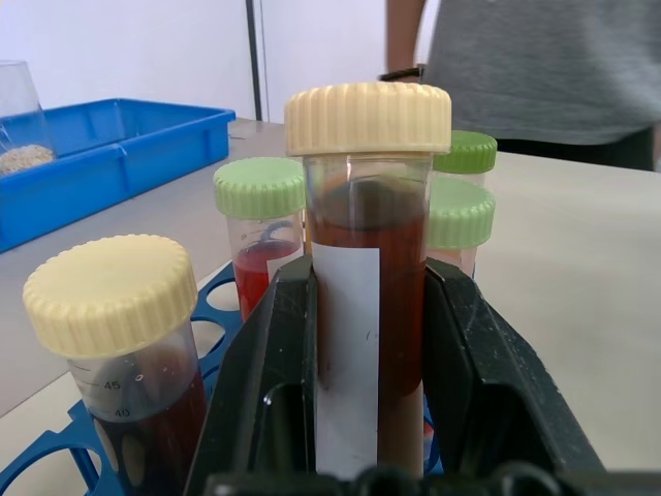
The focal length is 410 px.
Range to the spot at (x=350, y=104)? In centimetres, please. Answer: Depth: 6.5 cm.
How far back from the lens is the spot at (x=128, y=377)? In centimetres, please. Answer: The camera is 9.4 cm from the spot at (x=128, y=377).
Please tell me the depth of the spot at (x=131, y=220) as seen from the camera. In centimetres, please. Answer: That's 38.9 cm.
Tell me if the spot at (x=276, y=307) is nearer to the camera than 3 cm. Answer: no
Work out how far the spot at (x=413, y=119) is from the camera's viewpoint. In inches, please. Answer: Around 2.6 in.
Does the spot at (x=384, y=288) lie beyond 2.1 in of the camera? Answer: yes
